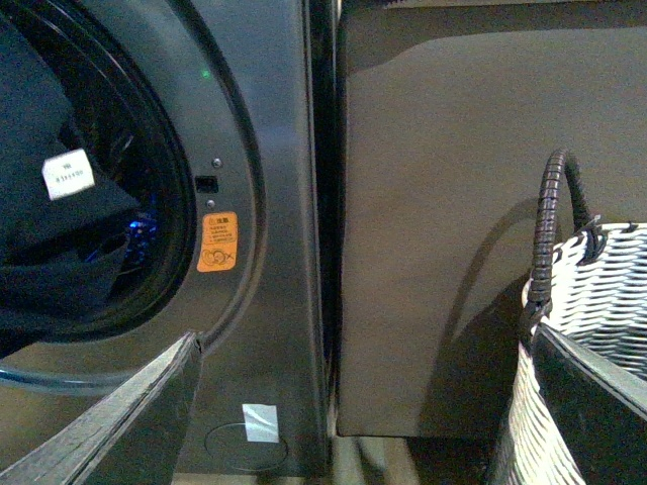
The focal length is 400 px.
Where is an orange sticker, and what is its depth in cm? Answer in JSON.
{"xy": [218, 248], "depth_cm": 34.0}
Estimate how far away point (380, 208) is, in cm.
32.4
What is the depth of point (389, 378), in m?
0.430
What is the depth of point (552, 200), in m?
0.214
